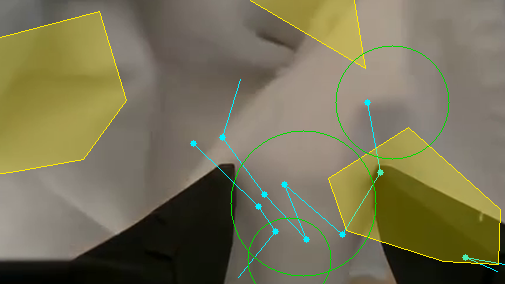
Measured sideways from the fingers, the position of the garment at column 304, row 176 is 2 millimeters left.
